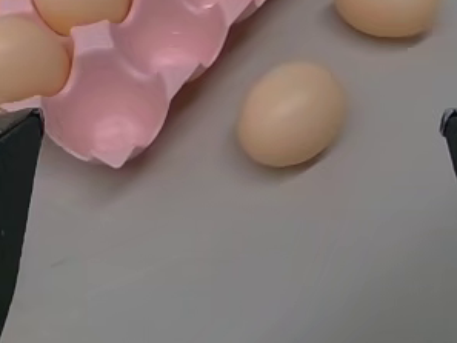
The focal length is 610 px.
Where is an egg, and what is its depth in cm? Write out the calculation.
Position in the image: (294, 111)
Edge pixels: (250, 156), (333, 74)
Size in the image = √((333 − 250)² + (156 − 74)²) = 117 px
Real size ≈ 4.5 cm
Depth = focal length × real size / size in the image = 610 × 4.5 / 117 = 23.5 cm
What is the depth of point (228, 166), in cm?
23.9
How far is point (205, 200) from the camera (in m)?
0.23
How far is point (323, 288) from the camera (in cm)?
20.3
